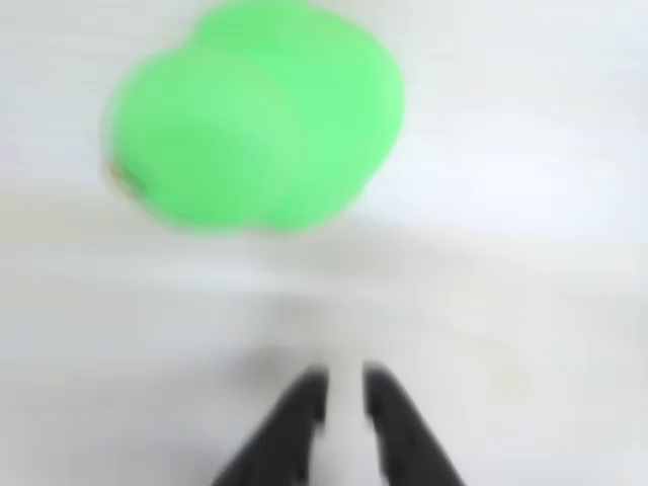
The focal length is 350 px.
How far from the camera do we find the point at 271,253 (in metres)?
0.131

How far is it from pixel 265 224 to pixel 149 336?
6.1 cm

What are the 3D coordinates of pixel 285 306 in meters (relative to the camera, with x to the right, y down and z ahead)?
(-0.004, 0.015, 0.133)

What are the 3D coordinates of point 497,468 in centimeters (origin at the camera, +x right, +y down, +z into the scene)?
(7.9, 7.9, 13.7)

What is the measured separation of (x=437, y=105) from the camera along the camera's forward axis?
5.12 inches

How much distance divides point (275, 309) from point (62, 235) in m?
0.083

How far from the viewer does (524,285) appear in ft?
0.442

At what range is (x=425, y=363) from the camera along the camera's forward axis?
0.136 m

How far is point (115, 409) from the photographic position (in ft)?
0.441

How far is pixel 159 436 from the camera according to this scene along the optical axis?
13.5 centimetres

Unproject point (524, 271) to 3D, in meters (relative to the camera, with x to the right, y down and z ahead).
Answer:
(0.087, 0.002, 0.134)

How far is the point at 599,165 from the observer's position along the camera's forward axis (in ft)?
0.435

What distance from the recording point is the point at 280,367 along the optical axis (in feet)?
0.439

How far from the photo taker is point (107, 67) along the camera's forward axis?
0.416 feet

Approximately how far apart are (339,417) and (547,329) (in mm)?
87

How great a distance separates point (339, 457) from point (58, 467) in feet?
0.354

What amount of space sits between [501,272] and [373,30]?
0.101 metres

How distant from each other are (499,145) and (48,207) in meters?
0.168
